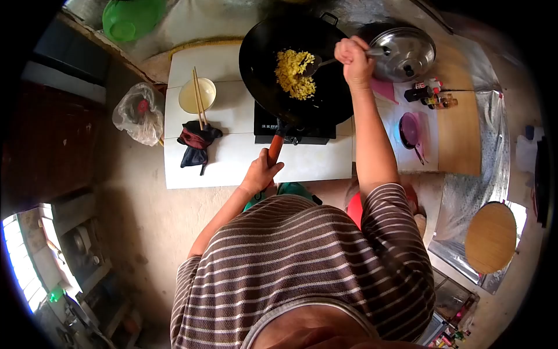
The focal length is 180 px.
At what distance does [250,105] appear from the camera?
0.67 m

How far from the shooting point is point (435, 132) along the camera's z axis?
0.82 meters

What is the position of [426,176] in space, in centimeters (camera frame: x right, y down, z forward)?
(123.5, -4.7, 107.2)

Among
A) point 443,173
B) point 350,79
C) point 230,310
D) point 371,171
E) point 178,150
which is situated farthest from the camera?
point 443,173

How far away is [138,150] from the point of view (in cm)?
121.3

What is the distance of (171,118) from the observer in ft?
1.91

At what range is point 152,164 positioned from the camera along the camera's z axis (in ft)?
4.24

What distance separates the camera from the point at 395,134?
2.406 feet

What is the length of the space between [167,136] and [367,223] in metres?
0.71

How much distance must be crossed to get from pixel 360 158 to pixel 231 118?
501 millimetres

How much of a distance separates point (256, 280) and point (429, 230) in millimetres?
1532

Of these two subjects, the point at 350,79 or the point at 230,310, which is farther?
the point at 350,79

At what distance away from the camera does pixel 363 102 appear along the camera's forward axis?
293 millimetres

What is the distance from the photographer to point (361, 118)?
0.31m

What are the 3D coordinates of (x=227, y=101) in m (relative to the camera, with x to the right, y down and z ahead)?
(-0.188, -0.313, 0.634)

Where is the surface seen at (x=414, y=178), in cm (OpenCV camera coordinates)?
(120.6, -3.0, 120.3)

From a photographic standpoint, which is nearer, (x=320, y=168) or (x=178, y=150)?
(x=178, y=150)

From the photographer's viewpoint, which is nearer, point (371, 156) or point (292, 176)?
point (371, 156)

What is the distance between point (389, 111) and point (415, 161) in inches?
12.90

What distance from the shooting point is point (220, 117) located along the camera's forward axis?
2.072ft

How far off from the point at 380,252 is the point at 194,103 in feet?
2.13

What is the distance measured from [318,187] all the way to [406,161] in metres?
0.89

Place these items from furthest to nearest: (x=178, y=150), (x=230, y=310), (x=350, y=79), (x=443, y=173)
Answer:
1. (x=443, y=173)
2. (x=178, y=150)
3. (x=350, y=79)
4. (x=230, y=310)
